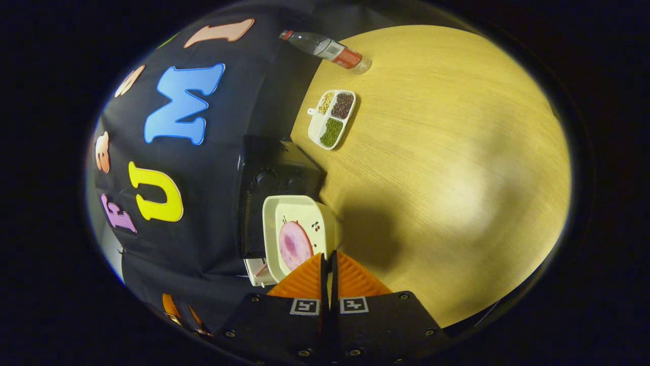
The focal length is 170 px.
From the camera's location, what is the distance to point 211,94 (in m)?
0.350

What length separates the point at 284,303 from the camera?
0.197ft

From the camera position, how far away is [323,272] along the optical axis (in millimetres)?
104

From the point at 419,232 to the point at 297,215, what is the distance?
16.6 centimetres

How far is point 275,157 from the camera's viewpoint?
1.075 feet

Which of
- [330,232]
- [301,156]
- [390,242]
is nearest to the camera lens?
[330,232]

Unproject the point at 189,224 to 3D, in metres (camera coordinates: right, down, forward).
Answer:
(-0.640, 0.201, 0.541)

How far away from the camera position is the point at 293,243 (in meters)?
0.201

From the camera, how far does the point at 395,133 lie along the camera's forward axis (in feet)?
0.740

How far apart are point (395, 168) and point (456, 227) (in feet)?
0.436

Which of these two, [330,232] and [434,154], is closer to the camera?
[330,232]

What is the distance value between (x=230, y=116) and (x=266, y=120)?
5.32 inches

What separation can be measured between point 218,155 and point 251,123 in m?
0.180

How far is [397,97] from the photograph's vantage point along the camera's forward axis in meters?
0.214

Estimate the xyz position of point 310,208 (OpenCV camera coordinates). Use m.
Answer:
(-0.017, 0.027, 0.177)

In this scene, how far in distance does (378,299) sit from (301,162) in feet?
1.063

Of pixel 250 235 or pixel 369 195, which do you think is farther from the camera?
pixel 250 235

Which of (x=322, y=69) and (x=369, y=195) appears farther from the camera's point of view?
(x=322, y=69)

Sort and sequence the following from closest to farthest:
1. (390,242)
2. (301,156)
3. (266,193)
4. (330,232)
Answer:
1. (330,232)
2. (390,242)
3. (266,193)
4. (301,156)

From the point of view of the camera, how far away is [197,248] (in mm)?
569

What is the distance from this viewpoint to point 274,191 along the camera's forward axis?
31.5 cm

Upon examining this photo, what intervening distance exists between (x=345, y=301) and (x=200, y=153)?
2.099ft

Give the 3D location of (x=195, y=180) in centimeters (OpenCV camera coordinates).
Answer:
(-51.5, -2.7, 49.0)
